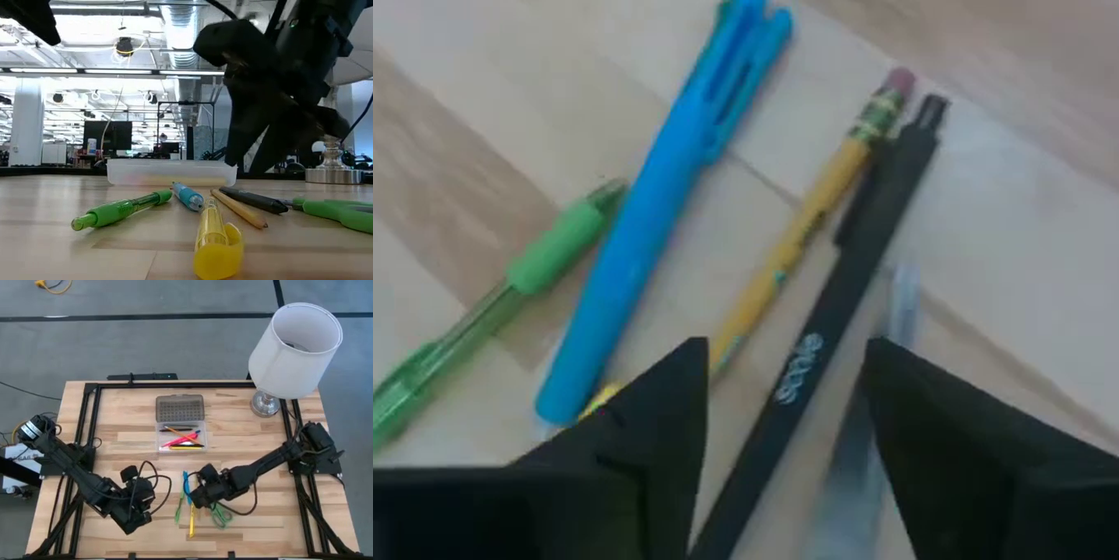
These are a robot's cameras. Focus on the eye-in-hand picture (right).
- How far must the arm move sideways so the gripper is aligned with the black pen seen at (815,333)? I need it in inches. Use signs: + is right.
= 0.4
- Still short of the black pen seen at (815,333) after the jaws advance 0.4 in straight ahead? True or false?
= true
